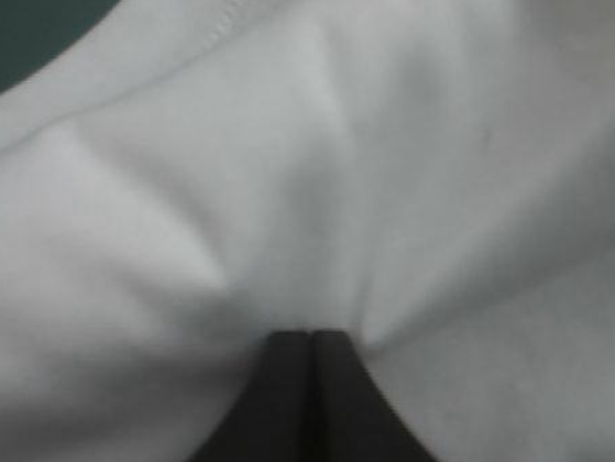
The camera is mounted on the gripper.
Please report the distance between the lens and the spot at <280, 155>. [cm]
11.9 cm
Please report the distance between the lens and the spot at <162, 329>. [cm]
11.2 cm
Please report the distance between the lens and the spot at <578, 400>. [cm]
13.0 cm
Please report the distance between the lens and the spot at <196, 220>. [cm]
11.6 cm
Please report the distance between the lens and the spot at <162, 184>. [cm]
11.6 cm
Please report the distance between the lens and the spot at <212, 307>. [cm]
11.4 cm
